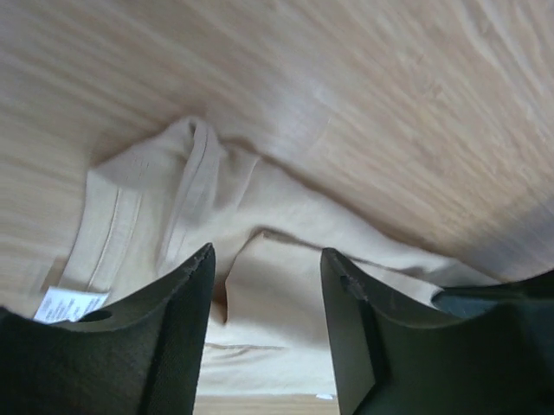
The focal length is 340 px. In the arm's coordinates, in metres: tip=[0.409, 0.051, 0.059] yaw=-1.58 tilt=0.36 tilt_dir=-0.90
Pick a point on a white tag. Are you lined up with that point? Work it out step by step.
White tag: pixel (62, 304)
Where the gripper would land: (251, 204)
Error right in the picture: about -0.108 m
Error up in the picture: about -0.049 m
Picture right, in the arm's axes = (cos(yaw), sin(yaw)) = (cos(-1.58), sin(-1.58)) = (-0.009, -1.000)
Picture up, in the arm's axes = (-sin(yaw), cos(yaw)) = (1.000, -0.009)
Move = error right * picture right + error up * picture up = -0.108 * (-0.009, -1.000) + (-0.049) * (1.000, -0.009) = (-0.048, 0.108) m
Goal = tip + move = (0.409, 0.051) + (-0.048, 0.108) = (0.361, 0.159) m
Distance to move = sqrt((-0.048)^2 + 0.108^2) = 0.118 m
Lined up (within 0.02 m)? 0.118 >= 0.02, so no
